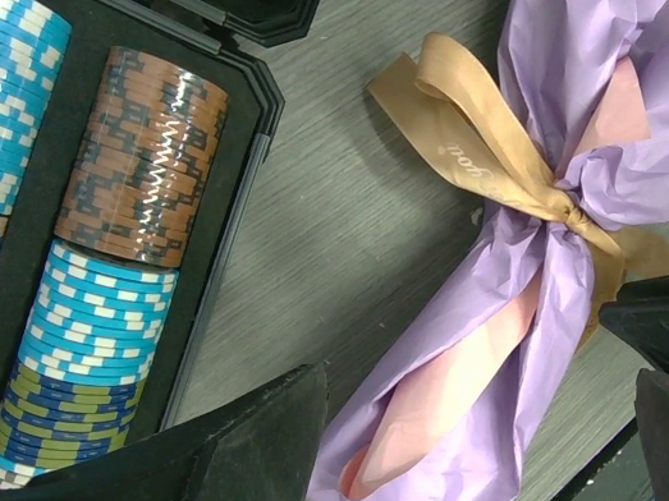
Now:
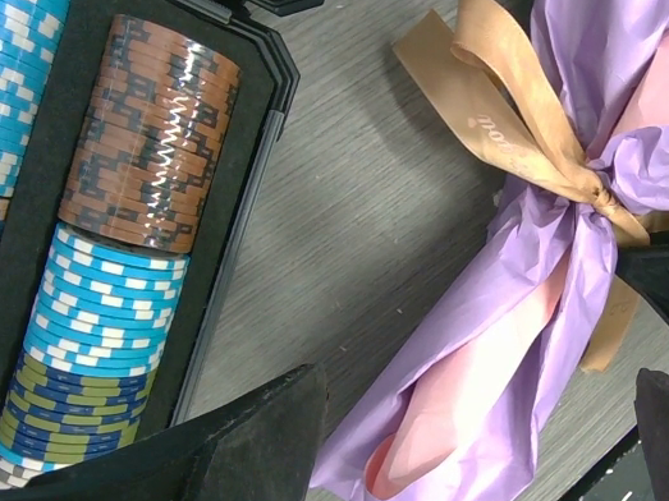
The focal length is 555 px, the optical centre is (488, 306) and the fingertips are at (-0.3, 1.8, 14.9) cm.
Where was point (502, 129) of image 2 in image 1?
[470, 155]
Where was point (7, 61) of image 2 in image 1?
[10, 89]
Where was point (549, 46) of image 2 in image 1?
[514, 78]
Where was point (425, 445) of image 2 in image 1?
[398, 450]
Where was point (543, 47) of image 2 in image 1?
[509, 79]
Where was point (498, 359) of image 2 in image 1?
[473, 371]
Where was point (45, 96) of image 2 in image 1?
[45, 121]
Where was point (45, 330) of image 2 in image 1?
[39, 340]
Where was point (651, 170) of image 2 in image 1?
[618, 187]
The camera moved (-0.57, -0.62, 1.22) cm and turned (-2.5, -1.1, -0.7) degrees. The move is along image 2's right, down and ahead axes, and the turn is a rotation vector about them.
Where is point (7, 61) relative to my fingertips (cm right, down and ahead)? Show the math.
Same point in image 1: (10, 89)
Lens distortion: small
Corrected for the turn = (10, 89) rotated by (2.5, 1.1, 0.7) degrees = (23, 59)
Disparity in x = 23 - 7 = 16 px
Pixels from centre = 23 - 488 = -465 px
Depth = (focal length × move right - pixels from centre × move ahead) / disparity = (555 × (-0.57) - (-465) × 1.22) / 16 = (-316.35 - (-567.3)) / 16 = 250.95 / 16 = 15.7 cm
Right of the camera ≈ -13.8 cm
Down from the camera ≈ -7.0 cm
Offset = (right, down, depth) - fingertips = (-13.8, -7.0, 15.7) - (-0.3, 1.8, 14.9) = (-13.5, -8.8, 0.8) cm
Between the fingers? no
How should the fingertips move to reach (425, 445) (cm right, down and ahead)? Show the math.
Same point in image 1: (398, 450)
Lens distortion: small
Corrected for the turn = (398, 450) rotated by (2.5, 1.1, 0.7) degrees = (408, 423)
Disparity in y = 423 - 445 = -22 px
Pixels from centre = 423 - 306 = 117 px
Depth = (focal length × move down - pixels from centre × move ahead) / disparity = (555 × (-0.62) - 117 × 1.22) / (-22) = (-344.1 - 142.74) / (-22) = -486.84 / (-22) = 22.1 cm
Right of the camera = (x - centre x) × depth / focal length = (425 - 488) × 22.1 / 555 = -2.5 cm
Down from the camera = (y - centre y) × depth / focal length = (445 - 306) × 22.1 / 555 = 5.5 cm
Offset = (right, down, depth) - fingertips = (-2.5, 5.5, 22.1) - (-0.3, 1.8, 14.9) = (-2.2, 3.7, 7.2) cm
Between the fingers? no
